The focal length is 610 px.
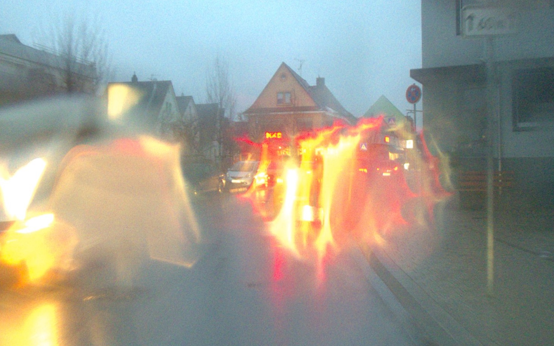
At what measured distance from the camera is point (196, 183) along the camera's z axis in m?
26.8

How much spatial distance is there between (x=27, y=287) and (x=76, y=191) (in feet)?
5.11

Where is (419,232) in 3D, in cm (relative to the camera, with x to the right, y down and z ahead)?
(292, 117, 1277)

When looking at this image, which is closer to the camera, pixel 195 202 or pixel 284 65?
pixel 195 202

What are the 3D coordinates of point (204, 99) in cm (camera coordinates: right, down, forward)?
(-386, -375, 3249)

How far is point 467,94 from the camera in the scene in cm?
1878

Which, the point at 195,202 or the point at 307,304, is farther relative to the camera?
the point at 195,202

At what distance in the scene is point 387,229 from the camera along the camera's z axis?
13.4m

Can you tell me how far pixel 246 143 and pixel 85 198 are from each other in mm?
36905

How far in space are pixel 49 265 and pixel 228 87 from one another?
24.7 m

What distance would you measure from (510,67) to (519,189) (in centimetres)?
318

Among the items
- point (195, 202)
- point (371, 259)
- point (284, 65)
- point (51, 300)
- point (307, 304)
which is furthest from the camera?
point (284, 65)

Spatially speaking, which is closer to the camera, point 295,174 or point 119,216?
point 119,216

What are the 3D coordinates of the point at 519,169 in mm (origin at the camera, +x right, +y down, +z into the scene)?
(6564, -103, 16994)

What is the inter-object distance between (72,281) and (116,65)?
37.7ft

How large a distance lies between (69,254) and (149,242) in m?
3.07

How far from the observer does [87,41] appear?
18719 millimetres

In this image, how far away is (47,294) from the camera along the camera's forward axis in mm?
7079

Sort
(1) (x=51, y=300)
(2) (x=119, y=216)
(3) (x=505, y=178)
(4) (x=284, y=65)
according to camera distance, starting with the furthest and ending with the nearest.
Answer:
(4) (x=284, y=65), (3) (x=505, y=178), (2) (x=119, y=216), (1) (x=51, y=300)

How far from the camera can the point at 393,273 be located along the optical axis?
8.42m

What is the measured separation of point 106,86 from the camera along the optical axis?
1885 cm

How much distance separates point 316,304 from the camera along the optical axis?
672cm

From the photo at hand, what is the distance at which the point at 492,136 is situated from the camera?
61.0 feet
